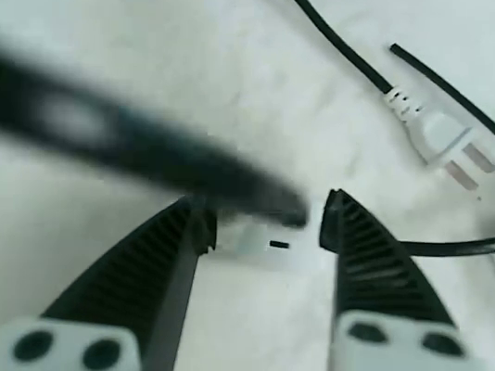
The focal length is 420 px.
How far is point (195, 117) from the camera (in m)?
0.173
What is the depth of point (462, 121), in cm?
18.5
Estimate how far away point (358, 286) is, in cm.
9.1
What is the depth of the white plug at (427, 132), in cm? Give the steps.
True size ≈ 4.6 cm
Endpoints: (394, 111), (489, 172)
Size in pixels = sqrt((489 - 394)^2 + (172 - 111)^2) = 113 px
Depth = focal length * true size / size in pixels = 420 * 4.6 / 113 = 17.1 cm
